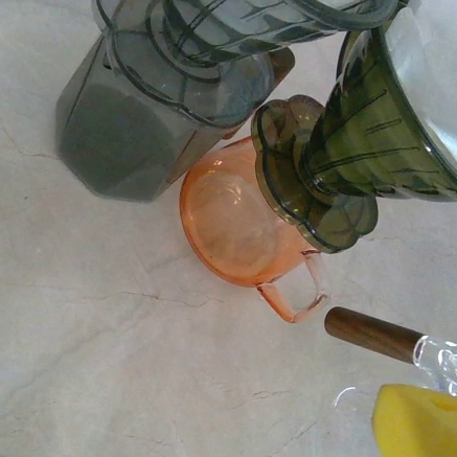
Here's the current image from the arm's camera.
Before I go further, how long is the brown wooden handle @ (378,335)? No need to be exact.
~6 centimeters
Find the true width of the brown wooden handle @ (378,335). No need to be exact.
~2 centimeters
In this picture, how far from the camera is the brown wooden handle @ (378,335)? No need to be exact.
~26 centimeters
